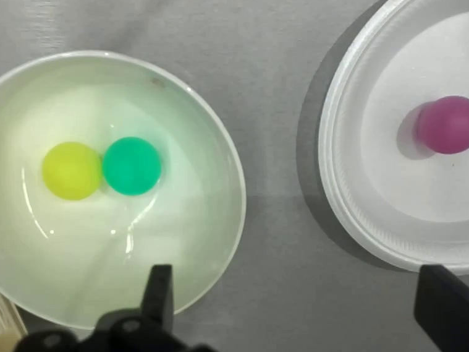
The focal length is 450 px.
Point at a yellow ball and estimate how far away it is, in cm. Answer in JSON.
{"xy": [72, 162], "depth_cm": 30.3}
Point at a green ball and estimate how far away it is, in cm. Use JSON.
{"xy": [130, 160], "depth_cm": 29.5}
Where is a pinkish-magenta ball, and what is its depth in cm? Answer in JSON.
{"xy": [448, 128], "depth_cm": 30.3}
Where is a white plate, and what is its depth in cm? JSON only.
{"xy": [463, 210], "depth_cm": 35.8}
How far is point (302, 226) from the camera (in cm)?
35.8
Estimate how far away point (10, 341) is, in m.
0.37
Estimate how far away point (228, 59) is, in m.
0.31
